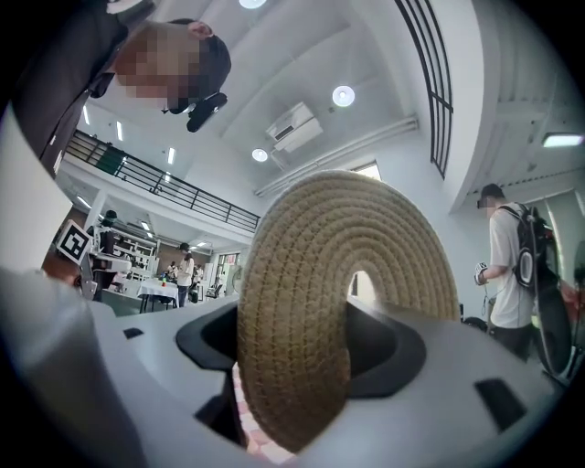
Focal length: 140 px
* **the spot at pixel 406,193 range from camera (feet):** 8
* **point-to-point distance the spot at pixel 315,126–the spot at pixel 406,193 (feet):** 9
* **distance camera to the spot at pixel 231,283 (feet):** 17
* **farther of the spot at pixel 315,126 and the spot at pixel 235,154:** spot at pixel 235,154
